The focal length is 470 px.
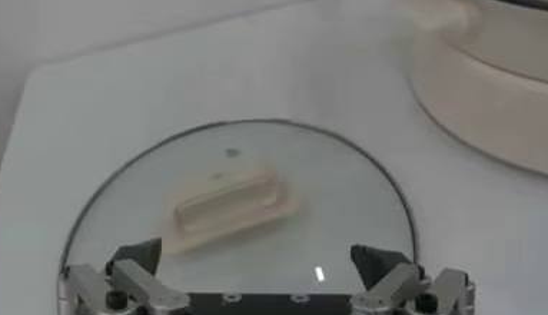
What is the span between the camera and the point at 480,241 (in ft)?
1.158

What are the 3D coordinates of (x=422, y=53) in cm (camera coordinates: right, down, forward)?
(13.5, -9.5, 44.3)

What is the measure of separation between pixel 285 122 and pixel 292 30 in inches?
7.87

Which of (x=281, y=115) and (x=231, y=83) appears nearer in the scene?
(x=281, y=115)

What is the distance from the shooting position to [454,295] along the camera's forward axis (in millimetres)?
164

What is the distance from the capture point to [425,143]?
0.433 meters

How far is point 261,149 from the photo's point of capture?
1.458 feet

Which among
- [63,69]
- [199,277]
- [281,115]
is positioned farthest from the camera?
[63,69]

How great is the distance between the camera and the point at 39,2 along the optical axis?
1.885 feet

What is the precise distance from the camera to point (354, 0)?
66.6 centimetres

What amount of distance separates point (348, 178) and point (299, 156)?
5.1 cm

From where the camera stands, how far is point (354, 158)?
423 millimetres

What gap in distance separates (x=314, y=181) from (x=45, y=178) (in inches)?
10.60

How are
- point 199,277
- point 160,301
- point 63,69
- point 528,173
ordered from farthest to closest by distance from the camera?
point 63,69 > point 528,173 > point 199,277 > point 160,301

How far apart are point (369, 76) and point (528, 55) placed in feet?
0.661

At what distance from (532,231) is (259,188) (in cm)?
19.7

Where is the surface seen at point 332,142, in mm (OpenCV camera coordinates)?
(53, -14, 440)

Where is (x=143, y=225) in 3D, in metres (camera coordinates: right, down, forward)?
(-0.110, 0.057, 0.393)

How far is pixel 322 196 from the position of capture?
0.393m

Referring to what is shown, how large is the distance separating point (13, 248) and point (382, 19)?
0.501m

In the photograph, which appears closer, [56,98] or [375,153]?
[375,153]

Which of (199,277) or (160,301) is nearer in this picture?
(160,301)

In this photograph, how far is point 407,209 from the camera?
374 mm
